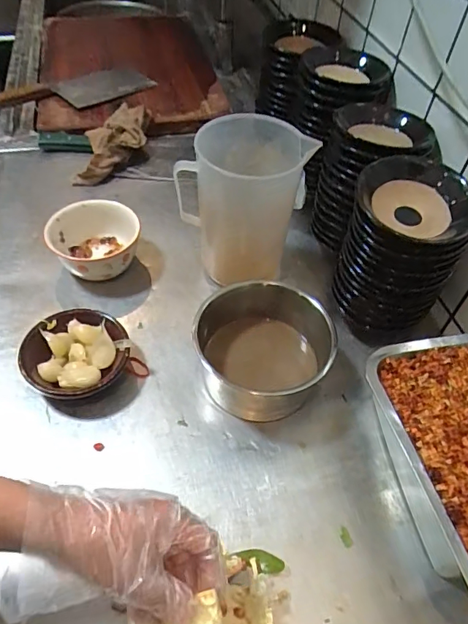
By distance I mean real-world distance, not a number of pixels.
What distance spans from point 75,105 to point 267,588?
0.913 meters

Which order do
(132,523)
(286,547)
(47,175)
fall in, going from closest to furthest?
(132,523)
(286,547)
(47,175)

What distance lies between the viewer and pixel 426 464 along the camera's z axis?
1.299 ft

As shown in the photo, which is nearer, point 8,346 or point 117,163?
point 8,346

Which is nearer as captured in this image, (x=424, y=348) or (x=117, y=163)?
(x=424, y=348)

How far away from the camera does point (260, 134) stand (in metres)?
0.555

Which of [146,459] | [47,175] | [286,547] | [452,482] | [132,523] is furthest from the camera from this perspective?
[47,175]

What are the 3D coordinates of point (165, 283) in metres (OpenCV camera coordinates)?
(-0.097, -0.041, 0.653)

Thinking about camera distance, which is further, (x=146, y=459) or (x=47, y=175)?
(x=47, y=175)

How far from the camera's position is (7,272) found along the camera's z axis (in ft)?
2.170

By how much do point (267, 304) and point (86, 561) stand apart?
34.8 cm

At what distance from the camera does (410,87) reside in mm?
595

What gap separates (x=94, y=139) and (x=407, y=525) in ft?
2.602

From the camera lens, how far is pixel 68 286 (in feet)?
2.092

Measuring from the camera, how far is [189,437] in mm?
512

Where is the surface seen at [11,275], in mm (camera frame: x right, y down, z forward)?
(-318, -52, 656)

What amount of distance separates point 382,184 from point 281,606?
434 mm

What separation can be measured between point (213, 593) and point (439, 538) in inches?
9.32

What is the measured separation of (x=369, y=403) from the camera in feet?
1.767

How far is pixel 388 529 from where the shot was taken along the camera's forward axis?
0.453 meters

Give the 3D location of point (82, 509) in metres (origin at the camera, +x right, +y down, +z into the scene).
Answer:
(-0.104, 0.136, 0.314)

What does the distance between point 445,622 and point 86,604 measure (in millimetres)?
319

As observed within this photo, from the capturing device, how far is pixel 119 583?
305mm
